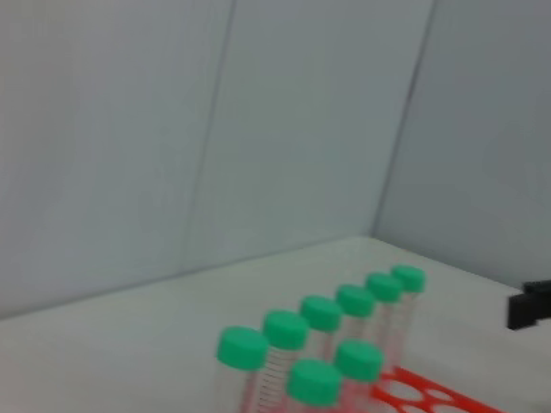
(1) Which would the camera see as farther away: the point at [123, 80] or the point at [271, 253]? Answer in a sentence.
Solution: I think the point at [271, 253].
(2) How far does the camera sit from the point at [397, 188]? Answer in a sentence.
Solution: Its depth is about 40.6 inches.
(3) From the camera's point of view, is the point at [156, 148] or the point at [299, 161] farther away? Tell me briefly.
Solution: The point at [299, 161], by depth.
(4) What is the distance between the camera and the point at [150, 45]? Answer in a sentence.
Solution: Its depth is about 24.2 inches.
(5) what is distance of the point at [360, 52] to the camera
Tell me briefly.
Solution: 34.6 inches.
(6) In three-dimensional space, how far apart are the point at [271, 253] and the point at [150, 45]? Answer in a sentence.
Solution: It's about 12.4 inches.
(7) I'd like to know the distance between the point at [156, 148] and the point at [299, 161]. Answer in a sentence.
Solution: I'd say 8.9 inches.
